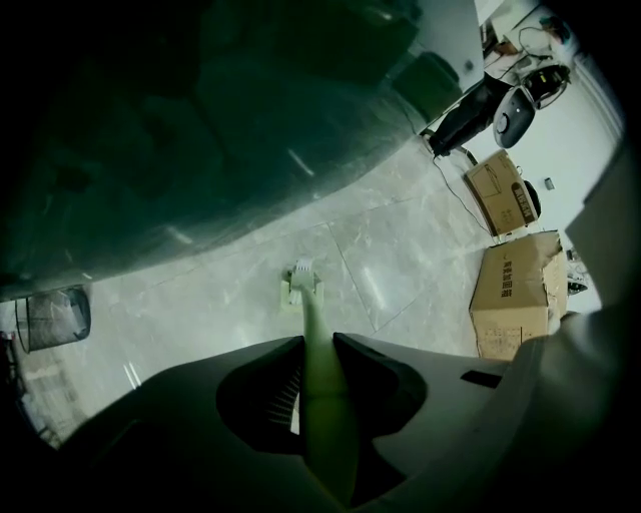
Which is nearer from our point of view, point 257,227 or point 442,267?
point 257,227

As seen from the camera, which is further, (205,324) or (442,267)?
(442,267)

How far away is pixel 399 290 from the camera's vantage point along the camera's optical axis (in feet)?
1.73

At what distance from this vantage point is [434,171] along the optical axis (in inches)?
34.65

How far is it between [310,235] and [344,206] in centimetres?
17.6

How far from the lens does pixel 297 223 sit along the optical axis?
1.523 feet

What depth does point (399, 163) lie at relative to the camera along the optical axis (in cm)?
73.4

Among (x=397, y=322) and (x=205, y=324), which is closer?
(x=205, y=324)

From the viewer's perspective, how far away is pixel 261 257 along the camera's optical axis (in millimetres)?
411

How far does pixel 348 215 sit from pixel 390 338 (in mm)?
465

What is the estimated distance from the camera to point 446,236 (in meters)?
0.72

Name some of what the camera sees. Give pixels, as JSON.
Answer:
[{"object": "wire basket", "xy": [50, 319]}]

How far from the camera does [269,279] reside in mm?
404

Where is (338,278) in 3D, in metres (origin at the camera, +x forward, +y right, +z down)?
(0.464, 0.051, 0.063)

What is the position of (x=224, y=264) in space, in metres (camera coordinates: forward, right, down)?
(0.376, -0.267, 0.018)

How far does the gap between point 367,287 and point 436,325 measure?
1.411ft

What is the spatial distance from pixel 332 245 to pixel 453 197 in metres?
1.12

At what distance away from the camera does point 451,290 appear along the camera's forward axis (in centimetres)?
64.1
